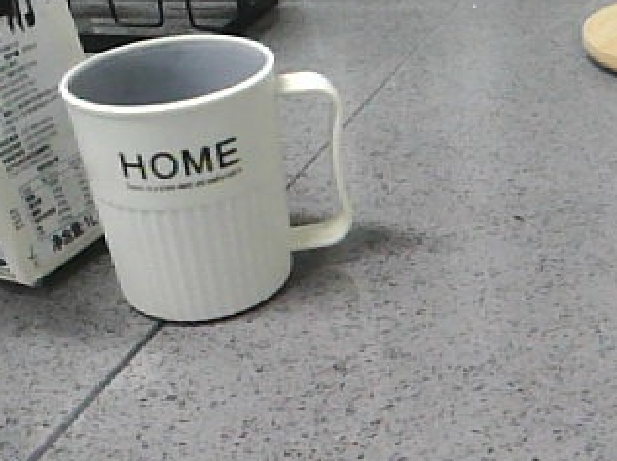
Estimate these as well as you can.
need distance the point at (125, 158) to the cup @ (195, 183)
Answer in inches. No need to be exact. Reply in plain English.
Answer: Close to 1 in.
Tell me whether the cup @ (195, 183) is closer to the camera than the point at (292, 158). (Y/N)
Answer: Y
What's the distance from my viewpoint to the point at (125, 158) in inches? No need to be exact. Reply in plain English.
Answer: That's 14 in.
What's the depth of the point at (213, 193) in this frame in inches? No need to be exact. Reply in plain English.
Answer: Approximately 14 in.
Tell which is farther away: the point at (131, 460) or the point at (565, 203). Reply in plain English.
Answer: The point at (565, 203), by depth.
